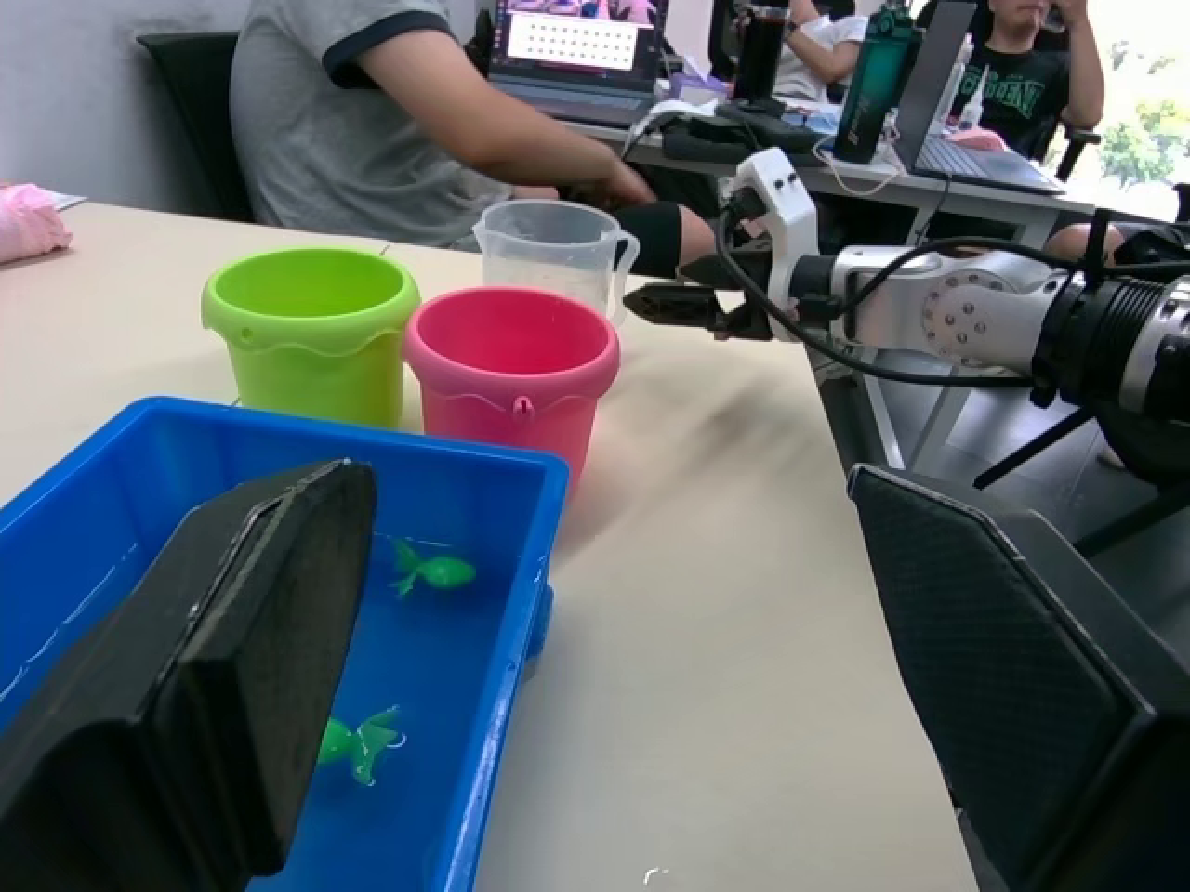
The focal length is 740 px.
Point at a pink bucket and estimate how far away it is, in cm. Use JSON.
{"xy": [510, 380], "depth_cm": 35.1}
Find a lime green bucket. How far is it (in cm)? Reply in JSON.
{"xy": [290, 324], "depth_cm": 37.9}
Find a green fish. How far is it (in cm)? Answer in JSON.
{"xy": [443, 571], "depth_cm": 33.4}
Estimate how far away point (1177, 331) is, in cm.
33.0
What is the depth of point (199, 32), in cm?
89.4
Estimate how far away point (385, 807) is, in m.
0.248
